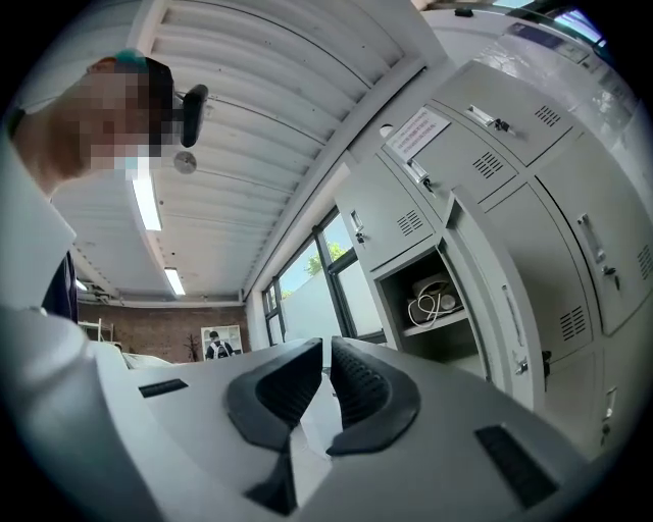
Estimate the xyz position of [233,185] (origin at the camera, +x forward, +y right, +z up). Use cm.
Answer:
(148.1, -107.4, 87.4)

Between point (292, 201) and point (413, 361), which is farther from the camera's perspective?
point (292, 201)

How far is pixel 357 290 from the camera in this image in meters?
1.55

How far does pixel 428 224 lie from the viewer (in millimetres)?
400

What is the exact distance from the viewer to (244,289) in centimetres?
396.6

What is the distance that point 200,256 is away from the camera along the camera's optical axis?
229.4 cm

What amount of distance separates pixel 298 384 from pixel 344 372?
29mm

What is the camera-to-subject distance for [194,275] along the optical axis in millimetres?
2717

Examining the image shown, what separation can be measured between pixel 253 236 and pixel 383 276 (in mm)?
2345

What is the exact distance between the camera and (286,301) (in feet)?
9.02

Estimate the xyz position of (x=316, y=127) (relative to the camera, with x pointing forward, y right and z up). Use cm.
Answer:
(120.1, -10.8, 128.5)

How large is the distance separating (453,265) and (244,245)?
278.9 centimetres

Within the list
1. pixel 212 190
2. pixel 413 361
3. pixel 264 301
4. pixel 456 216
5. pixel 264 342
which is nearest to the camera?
pixel 413 361

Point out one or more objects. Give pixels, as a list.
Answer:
- cable (437,304)

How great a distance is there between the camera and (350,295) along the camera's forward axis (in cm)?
161.6

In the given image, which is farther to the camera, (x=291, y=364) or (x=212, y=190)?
(x=212, y=190)

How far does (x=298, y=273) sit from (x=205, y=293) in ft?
10.44

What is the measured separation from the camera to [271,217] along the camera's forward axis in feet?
6.99
